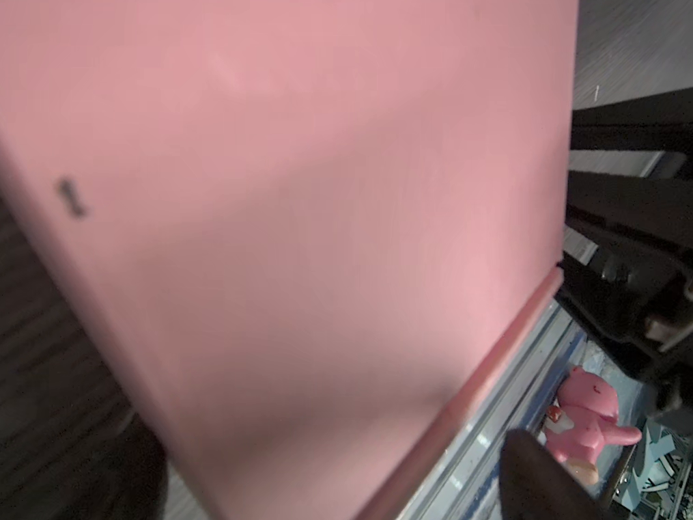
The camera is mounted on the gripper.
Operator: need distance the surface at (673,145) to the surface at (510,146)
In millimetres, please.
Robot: 67 mm
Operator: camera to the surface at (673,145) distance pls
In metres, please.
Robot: 0.127 m
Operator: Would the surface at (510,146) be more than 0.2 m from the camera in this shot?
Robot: no
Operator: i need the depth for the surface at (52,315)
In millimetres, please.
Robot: 77 mm
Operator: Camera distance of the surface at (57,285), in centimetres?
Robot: 7.6 cm
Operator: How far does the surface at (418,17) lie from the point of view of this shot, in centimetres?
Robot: 6.4 cm
